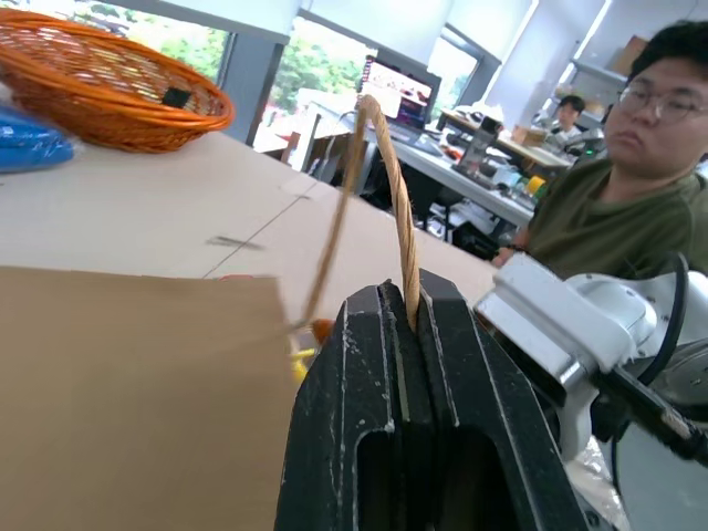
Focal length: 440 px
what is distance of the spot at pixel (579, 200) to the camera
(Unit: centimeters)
93.2 centimeters
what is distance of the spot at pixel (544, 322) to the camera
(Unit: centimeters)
14.8 centimeters
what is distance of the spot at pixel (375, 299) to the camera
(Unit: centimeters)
7.9 centimeters
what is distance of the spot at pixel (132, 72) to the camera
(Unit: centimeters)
59.2 centimeters
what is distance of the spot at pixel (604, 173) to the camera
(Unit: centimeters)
92.1 centimeters
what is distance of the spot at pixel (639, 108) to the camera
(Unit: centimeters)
80.8 centimeters
